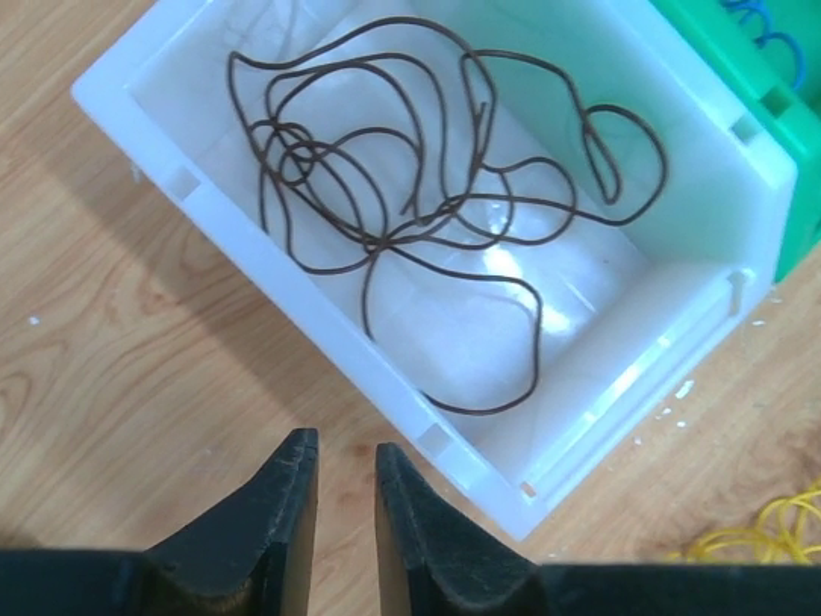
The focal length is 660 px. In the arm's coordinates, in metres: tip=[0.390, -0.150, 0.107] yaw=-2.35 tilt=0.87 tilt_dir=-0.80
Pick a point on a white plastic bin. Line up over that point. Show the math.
White plastic bin: pixel (650, 286)
Going straight down, the gripper lands at: (341, 419)
Error right in the image ≈ 0.108 m
Error up in the image ≈ 0.049 m
Image right, in the arm's axes = (cos(yaw), sin(yaw)) = (cos(-2.35), sin(-2.35)) = (-0.703, -0.711)
Image up, in the arm's axes = (-sin(yaw), cos(yaw)) = (0.711, -0.703)
Move = error right × image right + error up × image up = 0.108 × (-0.703, -0.711) + 0.049 × (0.711, -0.703) = (-0.041, -0.111) m
Target = tip + move = (0.390, -0.150) + (-0.041, -0.111) = (0.349, -0.261) m
Length of the move = √((-0.041)² + (-0.111)²) = 0.118 m
Lined up before the move (within 0.02 m)? 0.118 ≥ 0.02, so no
